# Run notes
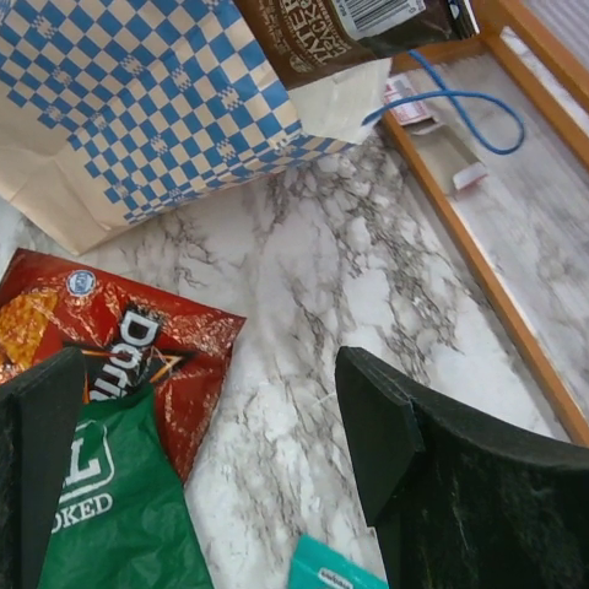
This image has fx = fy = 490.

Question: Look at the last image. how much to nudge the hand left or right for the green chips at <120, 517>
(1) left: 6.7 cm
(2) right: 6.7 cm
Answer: 1

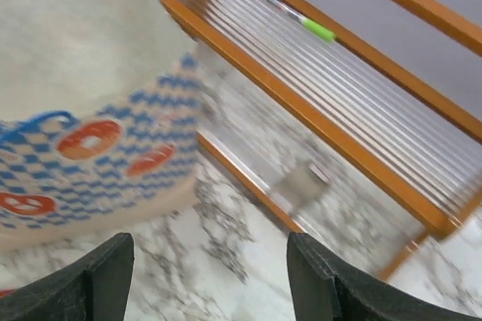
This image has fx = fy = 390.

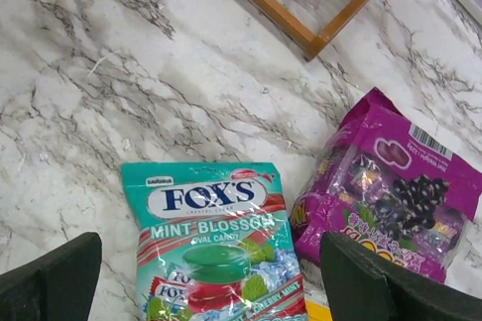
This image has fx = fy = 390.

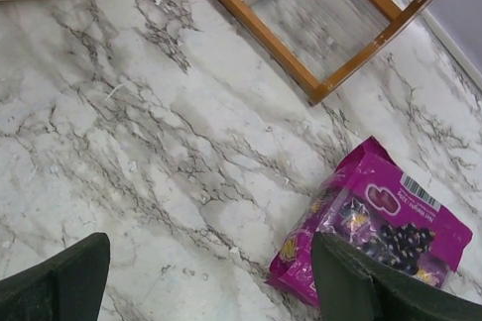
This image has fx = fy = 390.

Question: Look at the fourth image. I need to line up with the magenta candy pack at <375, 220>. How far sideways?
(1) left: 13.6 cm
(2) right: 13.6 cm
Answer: 2

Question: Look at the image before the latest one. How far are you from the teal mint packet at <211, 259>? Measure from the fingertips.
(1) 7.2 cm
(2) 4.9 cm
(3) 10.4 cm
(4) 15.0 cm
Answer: 4

